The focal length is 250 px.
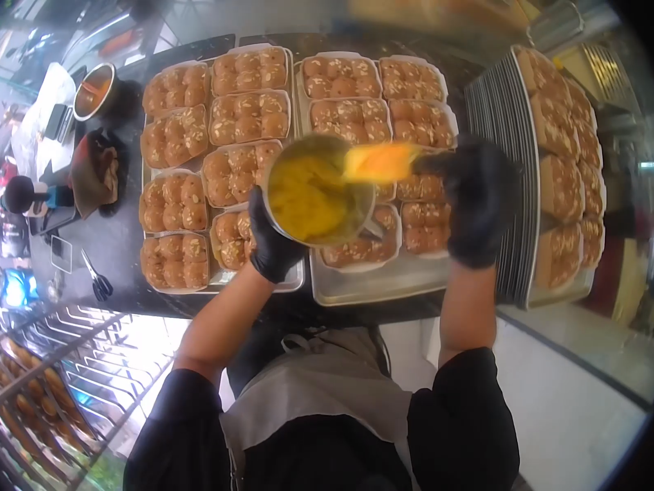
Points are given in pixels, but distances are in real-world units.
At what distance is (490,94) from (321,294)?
659mm

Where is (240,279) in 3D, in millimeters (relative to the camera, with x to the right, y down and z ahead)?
(-125, 50, 345)

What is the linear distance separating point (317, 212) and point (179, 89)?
19.14 inches

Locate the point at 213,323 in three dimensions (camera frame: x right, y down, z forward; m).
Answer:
(-0.159, 0.113, 0.319)

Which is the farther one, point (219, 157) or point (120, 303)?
point (120, 303)

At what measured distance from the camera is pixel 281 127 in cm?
48.0

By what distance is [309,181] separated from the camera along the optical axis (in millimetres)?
324

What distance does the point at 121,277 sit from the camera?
0.52 meters

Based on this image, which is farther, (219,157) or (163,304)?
(163,304)

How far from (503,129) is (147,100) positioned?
86.2cm

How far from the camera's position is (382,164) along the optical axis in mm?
210

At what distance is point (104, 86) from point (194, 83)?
408mm

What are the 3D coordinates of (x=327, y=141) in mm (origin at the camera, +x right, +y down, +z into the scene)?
(2, -111, 252)

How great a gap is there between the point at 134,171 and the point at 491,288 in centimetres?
80.6

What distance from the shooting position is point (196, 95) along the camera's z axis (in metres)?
0.44

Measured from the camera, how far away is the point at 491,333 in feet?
1.02

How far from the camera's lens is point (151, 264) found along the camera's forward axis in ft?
1.56

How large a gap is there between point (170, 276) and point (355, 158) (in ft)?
1.63

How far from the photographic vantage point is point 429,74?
19.24 inches

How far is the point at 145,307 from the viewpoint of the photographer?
0.54 metres
